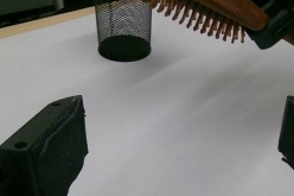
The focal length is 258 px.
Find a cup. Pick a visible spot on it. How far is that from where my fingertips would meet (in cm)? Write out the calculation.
Where the fingertips would meet: pixel (189, 115), depth ≈ 11.2 cm
Cup: pixel (122, 18), depth ≈ 34.2 cm
Ahead = object depth - fingertip depth = 34.2 - 11.2 = 23.0 cm
Right of the fingertips ≈ -6.9 cm
Down from the fingertips ≈ -12.5 cm
Distance = sqrt(ahead^2 + right^2 + down^2) = sqrt(23.0^2 + (-6.9)^2 + (-12.5)^2) = 27.1 cm
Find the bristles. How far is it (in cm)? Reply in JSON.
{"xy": [185, 6], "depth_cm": 24.0}
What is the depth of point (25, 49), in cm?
39.6
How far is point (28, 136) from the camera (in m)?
0.071
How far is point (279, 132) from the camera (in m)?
0.286
